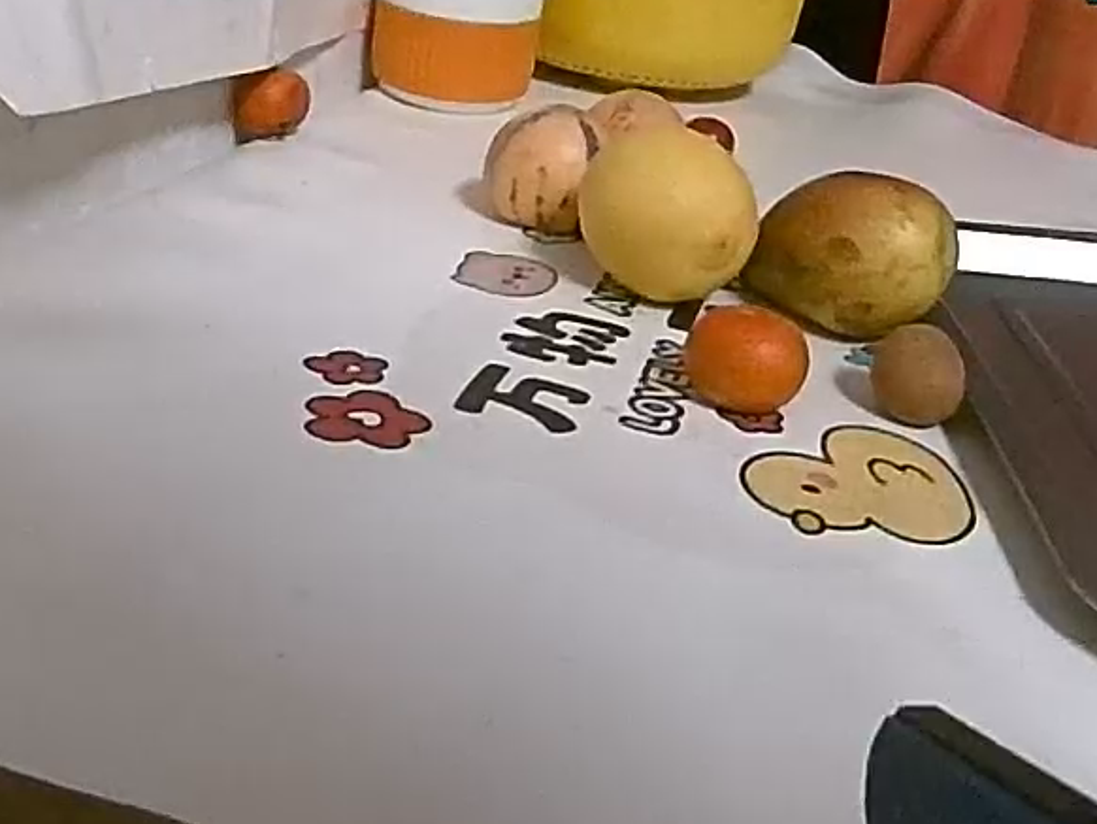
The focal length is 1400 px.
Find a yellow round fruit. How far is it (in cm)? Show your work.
Location: (664, 206)
Edges: (597, 160), (738, 266)
Span in pixels = √((738 - 597)² + (266 - 160)²) = 176 px
Actual span ≈ 5.4 cm
Distance from the camera = focal length · actual span / span in pixels = 1400 · 5.4 / 176 = 43.0 cm
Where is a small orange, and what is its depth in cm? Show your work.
Location: (747, 359)
Edges: (683, 359), (809, 359)
Span in pixels = 809 - 683 = 126 px
Actual span ≈ 3.4 cm
Distance from the camera = focal length · actual span / span in pixels = 1400 · 3.4 / 126 = 37.8 cm
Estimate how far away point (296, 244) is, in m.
0.45
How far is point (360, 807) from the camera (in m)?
0.21
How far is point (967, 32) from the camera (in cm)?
101.0
